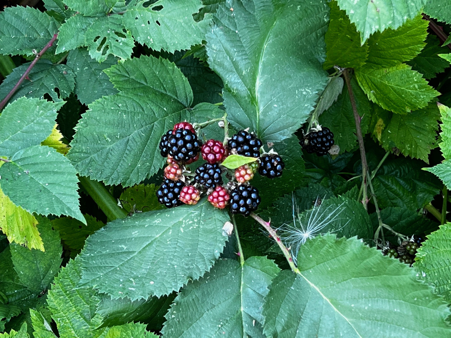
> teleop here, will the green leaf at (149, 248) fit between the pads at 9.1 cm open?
yes
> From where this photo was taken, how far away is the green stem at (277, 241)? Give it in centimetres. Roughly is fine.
That's 34 cm.
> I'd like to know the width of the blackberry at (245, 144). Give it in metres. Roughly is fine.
About 0.02 m.
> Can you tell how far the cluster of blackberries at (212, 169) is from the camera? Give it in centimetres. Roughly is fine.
Approximately 34 cm.
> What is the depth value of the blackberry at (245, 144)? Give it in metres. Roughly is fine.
0.35 m from the camera.
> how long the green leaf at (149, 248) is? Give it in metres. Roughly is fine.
I'd put the green leaf at (149, 248) at 0.09 m.
